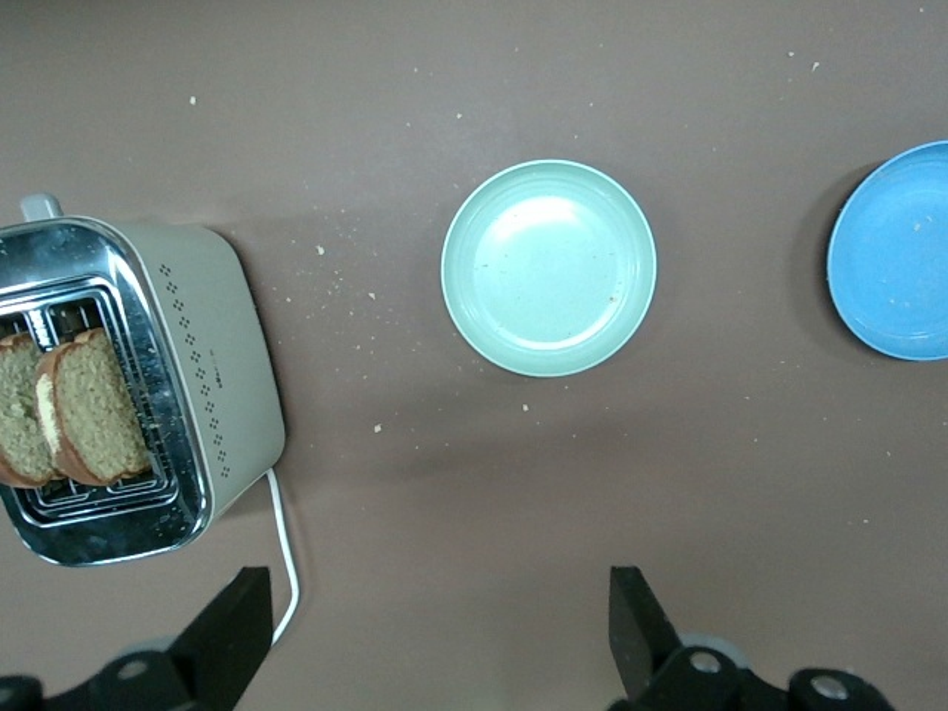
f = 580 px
In the real world, how long is the bread slice at (86,411)?
9.7 cm
need width of the mint-green plate at (548,258)
19.7 cm
